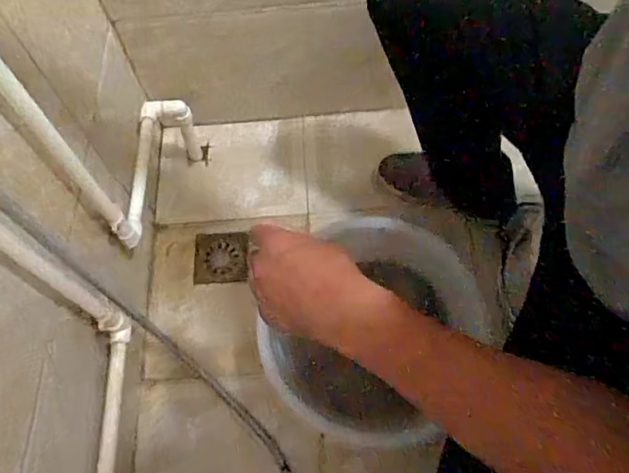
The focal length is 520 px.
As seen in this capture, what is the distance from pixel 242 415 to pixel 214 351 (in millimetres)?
125

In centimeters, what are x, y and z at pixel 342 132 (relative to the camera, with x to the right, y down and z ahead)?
(6.0, -21.9, 109.9)

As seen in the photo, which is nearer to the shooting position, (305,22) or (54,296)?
(54,296)

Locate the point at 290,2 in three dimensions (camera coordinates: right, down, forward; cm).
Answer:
(-4.0, -39.2, 87.8)

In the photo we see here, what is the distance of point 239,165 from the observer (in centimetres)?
108.8

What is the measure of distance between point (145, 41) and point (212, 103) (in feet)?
0.588

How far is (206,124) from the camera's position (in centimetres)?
112.0

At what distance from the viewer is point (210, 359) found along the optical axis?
93.7 cm

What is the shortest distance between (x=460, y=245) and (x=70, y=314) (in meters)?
0.578

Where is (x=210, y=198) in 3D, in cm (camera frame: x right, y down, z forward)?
(-21.1, -7.7, 105.9)

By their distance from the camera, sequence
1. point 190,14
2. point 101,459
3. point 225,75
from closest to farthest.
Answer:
point 101,459 → point 190,14 → point 225,75

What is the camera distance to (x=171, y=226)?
41.12 inches

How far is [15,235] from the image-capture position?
52.3 centimetres

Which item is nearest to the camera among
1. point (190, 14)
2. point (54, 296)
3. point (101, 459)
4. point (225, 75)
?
point (54, 296)

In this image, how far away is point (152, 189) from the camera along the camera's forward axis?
3.577 feet

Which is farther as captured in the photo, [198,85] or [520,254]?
[198,85]

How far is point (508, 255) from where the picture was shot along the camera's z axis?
0.829 meters

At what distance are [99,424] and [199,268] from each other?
1.048 feet

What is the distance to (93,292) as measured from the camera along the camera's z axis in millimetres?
672

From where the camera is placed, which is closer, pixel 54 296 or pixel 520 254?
pixel 54 296

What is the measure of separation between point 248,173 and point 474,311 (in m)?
0.544

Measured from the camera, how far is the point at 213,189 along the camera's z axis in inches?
42.05

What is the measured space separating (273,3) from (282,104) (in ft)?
0.760
